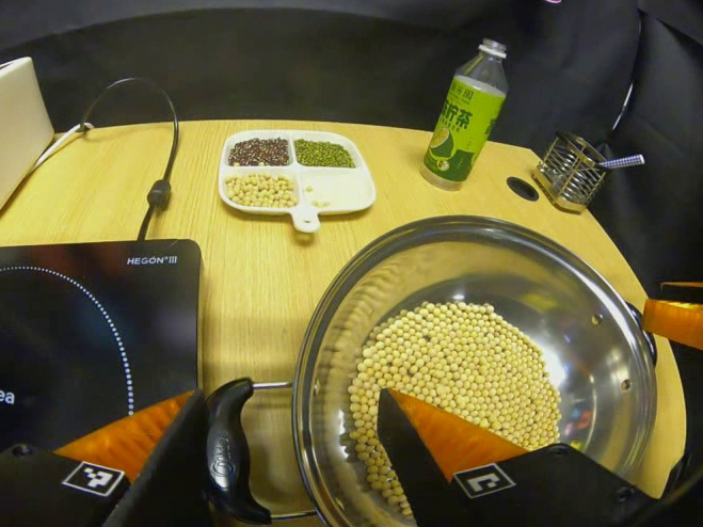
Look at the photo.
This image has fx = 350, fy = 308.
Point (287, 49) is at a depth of 0.419 m.
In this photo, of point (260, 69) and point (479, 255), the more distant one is point (260, 69).
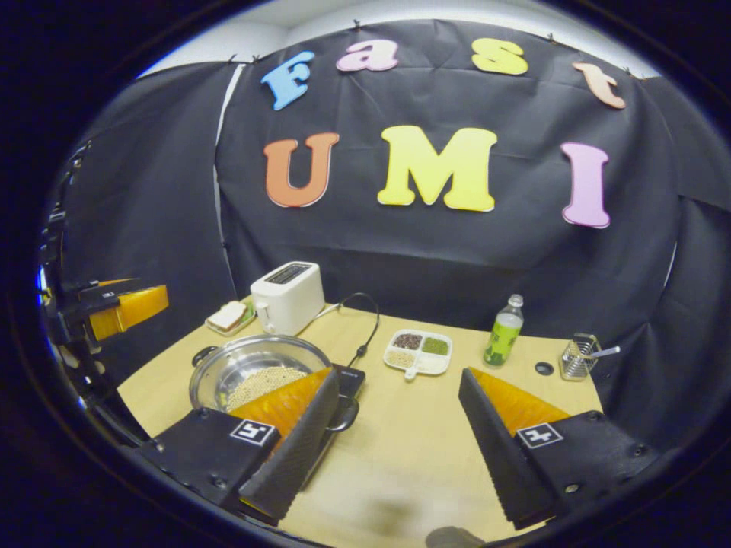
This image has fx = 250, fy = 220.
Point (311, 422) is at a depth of 0.089 m.
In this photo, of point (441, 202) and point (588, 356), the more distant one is point (441, 202).
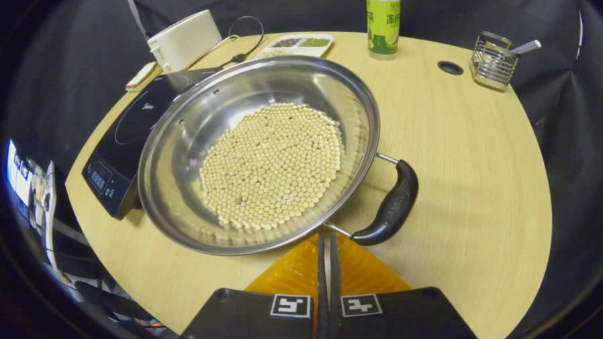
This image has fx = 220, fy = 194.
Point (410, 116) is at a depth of 0.261 m.
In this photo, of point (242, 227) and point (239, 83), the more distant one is point (239, 83).
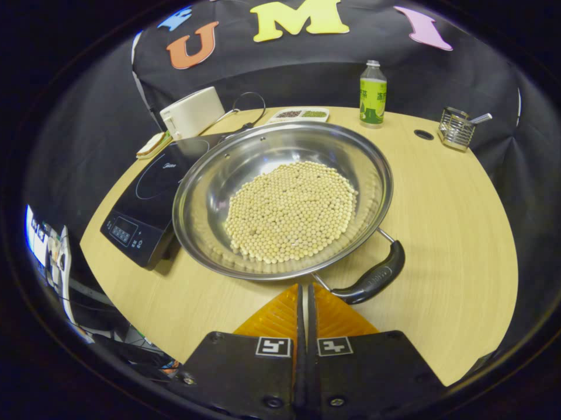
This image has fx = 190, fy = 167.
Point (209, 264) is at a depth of 0.161 m.
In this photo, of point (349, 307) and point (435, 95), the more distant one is point (435, 95).
